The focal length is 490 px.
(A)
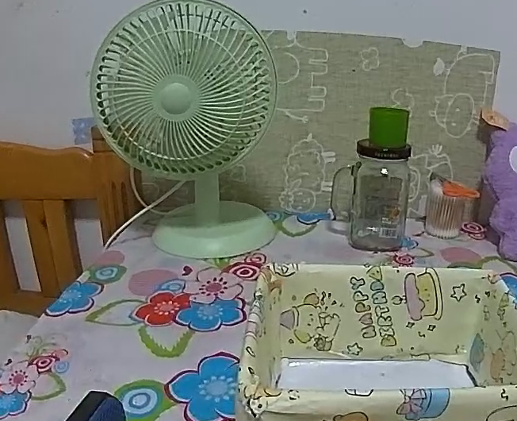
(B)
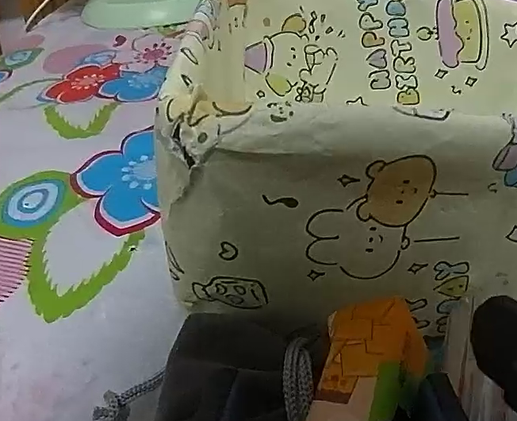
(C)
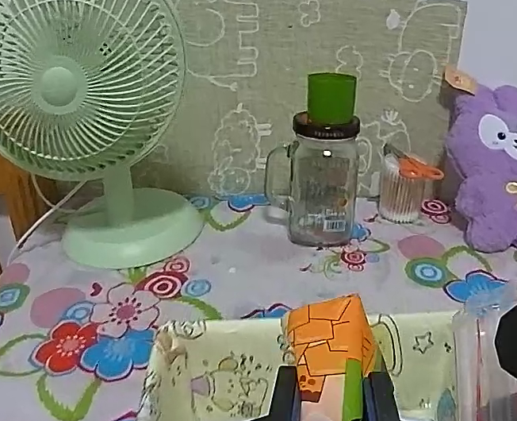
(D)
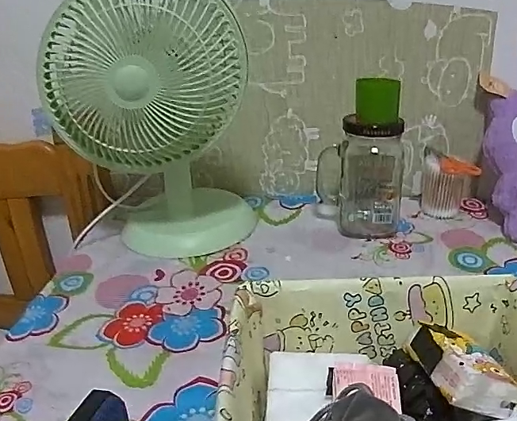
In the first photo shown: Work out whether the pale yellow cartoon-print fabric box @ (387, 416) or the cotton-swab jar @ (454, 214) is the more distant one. The farther one is the cotton-swab jar.
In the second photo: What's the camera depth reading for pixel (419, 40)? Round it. Around 24 cm.
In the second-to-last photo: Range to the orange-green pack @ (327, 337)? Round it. About 12 cm from the camera.
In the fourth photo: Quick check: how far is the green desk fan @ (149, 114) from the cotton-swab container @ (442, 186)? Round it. It comes to 38 cm.
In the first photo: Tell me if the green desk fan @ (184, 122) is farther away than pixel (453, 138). No.
